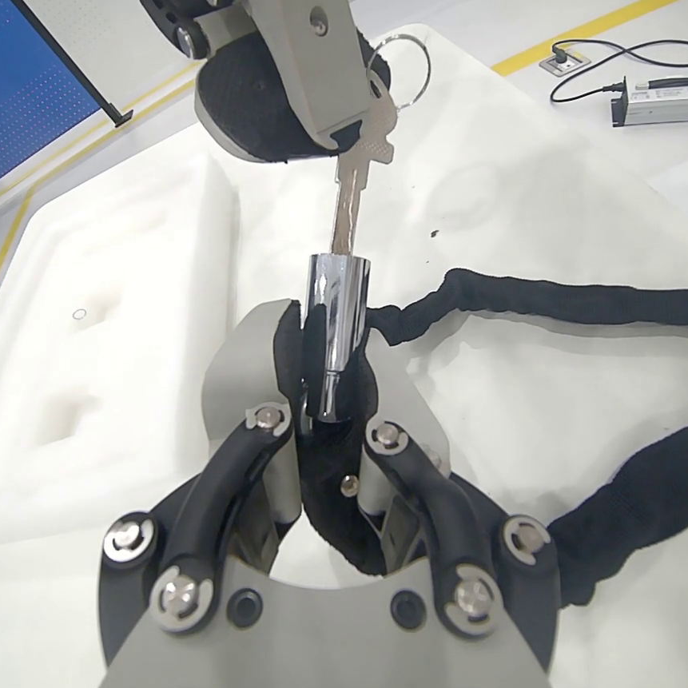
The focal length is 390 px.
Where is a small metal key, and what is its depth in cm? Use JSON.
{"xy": [372, 146], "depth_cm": 11.7}
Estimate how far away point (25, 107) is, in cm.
246.1
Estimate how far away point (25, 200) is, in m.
2.64
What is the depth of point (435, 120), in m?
0.34
